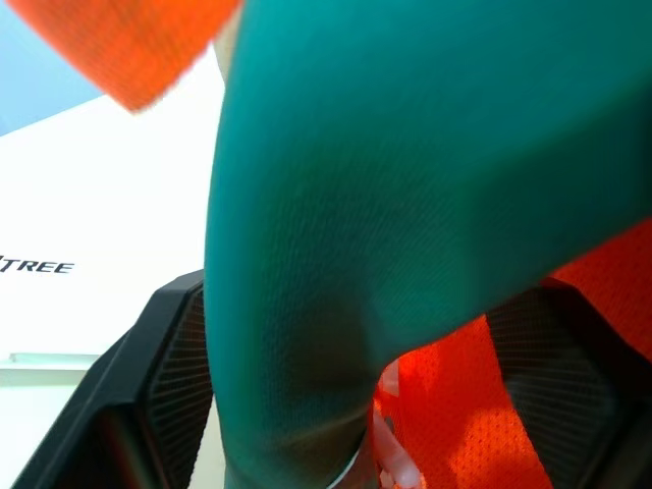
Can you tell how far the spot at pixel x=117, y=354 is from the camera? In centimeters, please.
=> 6.5
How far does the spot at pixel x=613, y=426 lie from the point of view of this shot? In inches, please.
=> 2.3
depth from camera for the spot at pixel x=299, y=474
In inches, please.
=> 3.2
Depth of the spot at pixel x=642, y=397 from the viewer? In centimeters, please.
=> 5.6
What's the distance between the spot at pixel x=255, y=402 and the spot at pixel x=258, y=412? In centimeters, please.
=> 0.2
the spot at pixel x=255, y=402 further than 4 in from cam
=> no
